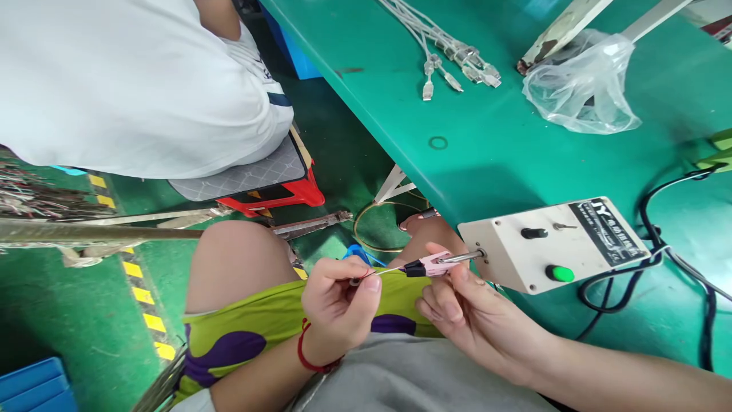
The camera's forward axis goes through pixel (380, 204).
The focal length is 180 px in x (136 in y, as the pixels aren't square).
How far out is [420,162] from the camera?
0.256 m

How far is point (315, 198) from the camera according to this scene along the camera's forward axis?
36.40 inches

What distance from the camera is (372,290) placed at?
153mm

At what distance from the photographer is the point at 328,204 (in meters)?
1.070

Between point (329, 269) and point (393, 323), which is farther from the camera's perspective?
point (393, 323)

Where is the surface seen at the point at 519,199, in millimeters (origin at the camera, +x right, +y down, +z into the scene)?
(204, -10, 261)

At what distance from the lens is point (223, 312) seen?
0.853 ft

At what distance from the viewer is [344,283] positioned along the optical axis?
0.593ft

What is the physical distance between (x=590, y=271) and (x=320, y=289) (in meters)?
0.254

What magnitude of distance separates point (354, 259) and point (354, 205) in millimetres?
875

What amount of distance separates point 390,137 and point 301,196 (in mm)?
705

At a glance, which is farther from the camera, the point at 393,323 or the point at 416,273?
the point at 393,323

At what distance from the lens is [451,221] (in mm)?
236

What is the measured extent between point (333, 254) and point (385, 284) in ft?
1.977

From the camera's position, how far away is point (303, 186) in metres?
0.814

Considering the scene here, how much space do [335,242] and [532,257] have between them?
2.973ft

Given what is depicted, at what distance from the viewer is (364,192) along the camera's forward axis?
42.24 inches

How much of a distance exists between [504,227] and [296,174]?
0.521 meters

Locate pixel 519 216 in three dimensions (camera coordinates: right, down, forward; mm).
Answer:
(140, 16, 179)

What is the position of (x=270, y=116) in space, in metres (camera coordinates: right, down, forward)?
(-0.240, -0.257, 0.390)

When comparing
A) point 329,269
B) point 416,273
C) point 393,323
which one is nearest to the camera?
point 329,269

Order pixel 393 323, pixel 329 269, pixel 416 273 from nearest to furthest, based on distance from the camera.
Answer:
pixel 329 269 < pixel 416 273 < pixel 393 323
